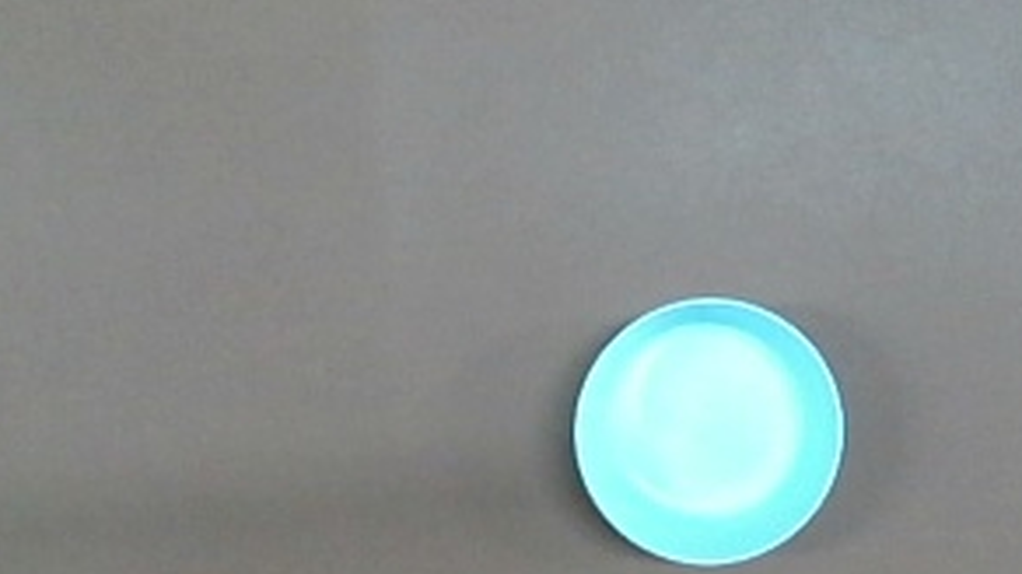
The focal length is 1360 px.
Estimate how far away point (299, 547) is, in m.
0.658
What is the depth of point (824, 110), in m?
0.616
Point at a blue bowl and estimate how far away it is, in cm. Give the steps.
Position in the image: (705, 432)
Edges: (572, 432), (845, 432)
Size in the image = 845 - 572 = 273 px
True size ≈ 12.4 cm
Distance from the camera = focal length × true size / size in the image = 1360 × 12.4 / 273 = 61.8 cm
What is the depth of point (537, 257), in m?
0.630
